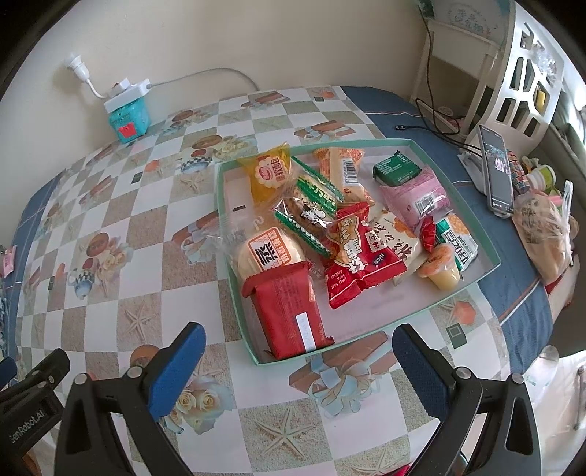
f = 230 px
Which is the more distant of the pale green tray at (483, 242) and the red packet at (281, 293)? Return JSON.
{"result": "pale green tray"}

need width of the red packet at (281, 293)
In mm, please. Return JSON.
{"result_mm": 42}

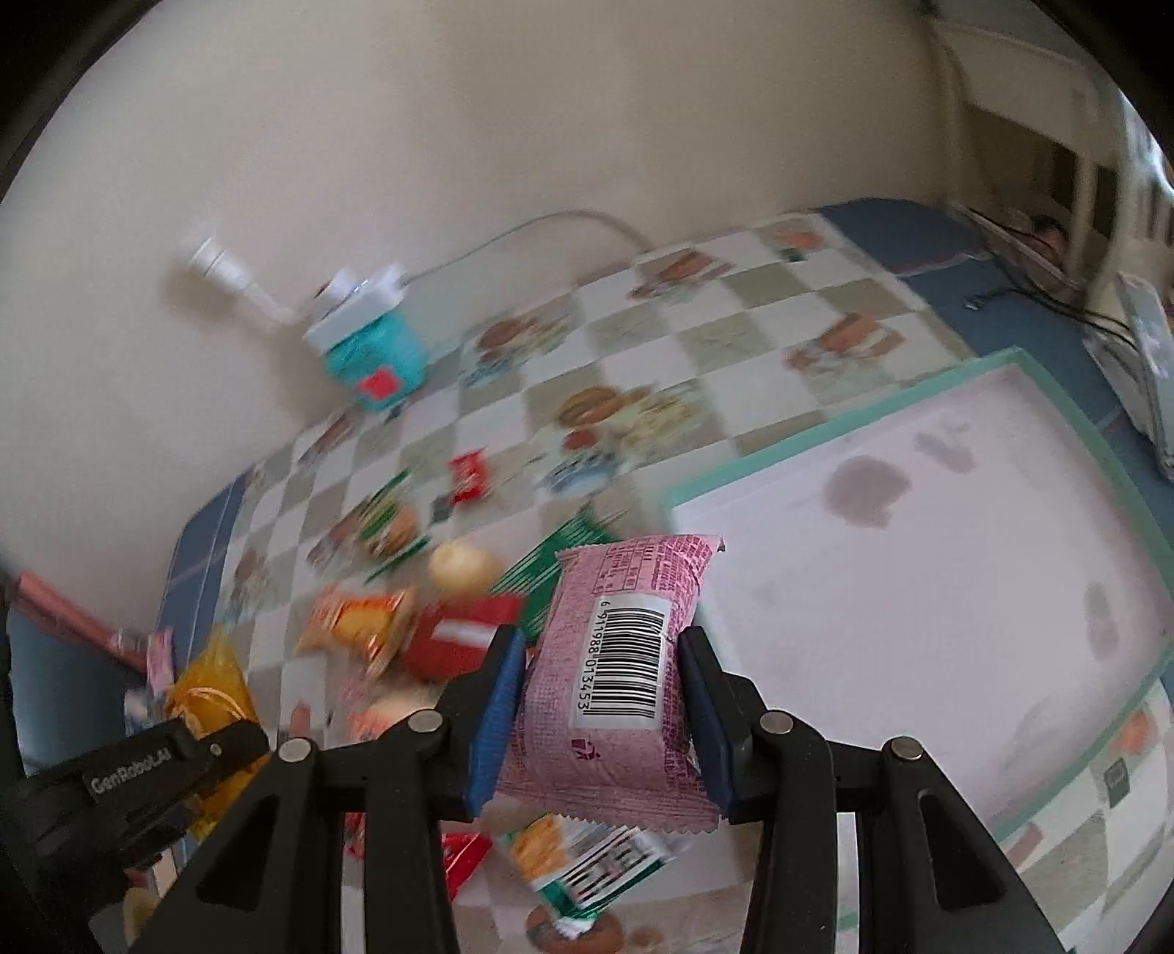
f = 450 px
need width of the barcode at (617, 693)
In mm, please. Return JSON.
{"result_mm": 19}

